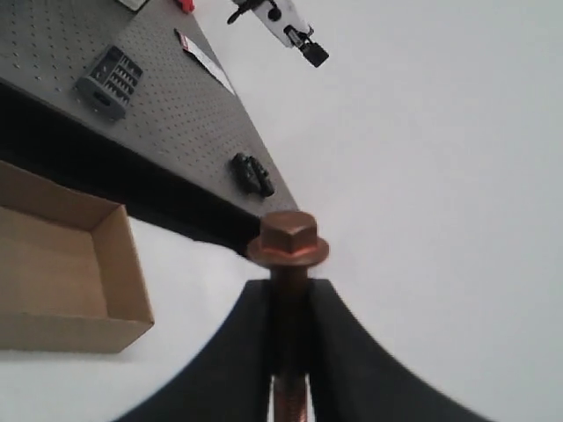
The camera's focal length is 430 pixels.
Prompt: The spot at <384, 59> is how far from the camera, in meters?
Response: 1.011 m

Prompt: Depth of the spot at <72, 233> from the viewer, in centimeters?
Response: 45.8 cm

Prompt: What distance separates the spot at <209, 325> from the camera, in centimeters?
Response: 54.5 cm

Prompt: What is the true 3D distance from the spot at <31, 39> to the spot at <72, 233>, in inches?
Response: 10.2 in

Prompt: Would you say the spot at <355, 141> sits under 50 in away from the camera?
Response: yes

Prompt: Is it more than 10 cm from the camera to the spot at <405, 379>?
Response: no

